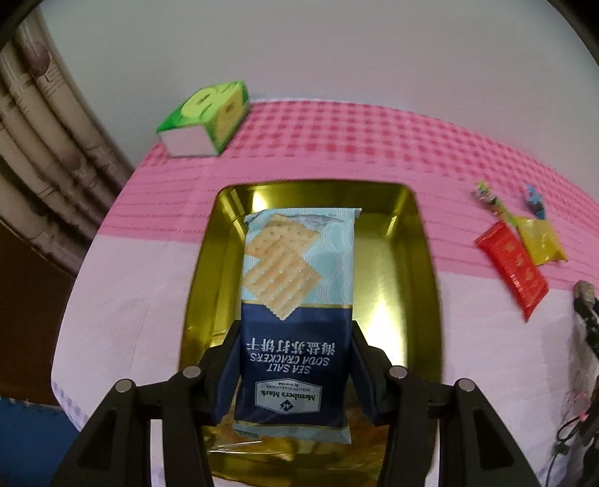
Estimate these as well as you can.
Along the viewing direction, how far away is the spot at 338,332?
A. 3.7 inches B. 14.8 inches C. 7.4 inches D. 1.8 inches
A
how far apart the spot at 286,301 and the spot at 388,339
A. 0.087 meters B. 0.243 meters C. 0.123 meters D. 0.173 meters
C
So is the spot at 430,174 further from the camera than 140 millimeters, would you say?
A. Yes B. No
A
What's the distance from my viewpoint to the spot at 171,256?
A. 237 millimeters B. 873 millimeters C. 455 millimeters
A
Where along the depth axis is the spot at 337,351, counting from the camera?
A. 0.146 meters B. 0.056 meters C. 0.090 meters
C
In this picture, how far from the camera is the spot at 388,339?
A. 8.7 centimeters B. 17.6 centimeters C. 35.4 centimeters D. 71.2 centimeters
B
